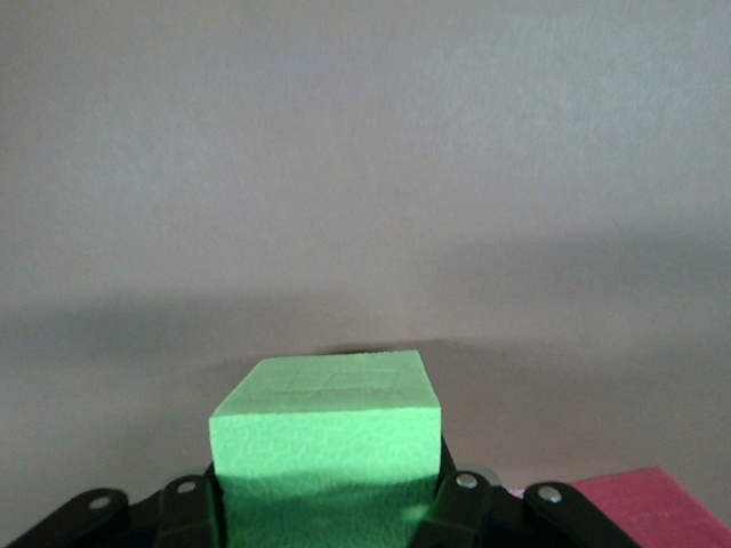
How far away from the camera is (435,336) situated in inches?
7.99

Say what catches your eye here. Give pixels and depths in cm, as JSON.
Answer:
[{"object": "green cube", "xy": [326, 434], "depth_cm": 11.1}, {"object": "red cube", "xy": [644, 504], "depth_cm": 19.1}]

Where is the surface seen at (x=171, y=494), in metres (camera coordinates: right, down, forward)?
(-0.049, 0.055, 0.109)

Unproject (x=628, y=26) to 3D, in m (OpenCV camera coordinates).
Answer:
(0.107, -0.103, 0.180)

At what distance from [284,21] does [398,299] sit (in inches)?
5.07

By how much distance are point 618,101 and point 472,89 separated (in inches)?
2.43

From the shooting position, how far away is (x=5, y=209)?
0.201 metres

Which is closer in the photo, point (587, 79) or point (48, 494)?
point (587, 79)

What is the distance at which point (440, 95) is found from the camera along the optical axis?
0.614 ft

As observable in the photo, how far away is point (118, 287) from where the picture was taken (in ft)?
0.675

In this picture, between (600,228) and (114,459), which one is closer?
(600,228)

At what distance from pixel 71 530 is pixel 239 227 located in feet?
0.425

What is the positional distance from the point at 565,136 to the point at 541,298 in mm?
71

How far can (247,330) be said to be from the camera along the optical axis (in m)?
0.206

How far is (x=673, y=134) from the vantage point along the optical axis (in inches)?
7.32

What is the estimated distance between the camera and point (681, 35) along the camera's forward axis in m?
0.180

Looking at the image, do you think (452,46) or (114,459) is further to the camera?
(114,459)

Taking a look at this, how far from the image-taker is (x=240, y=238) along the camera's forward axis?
200mm
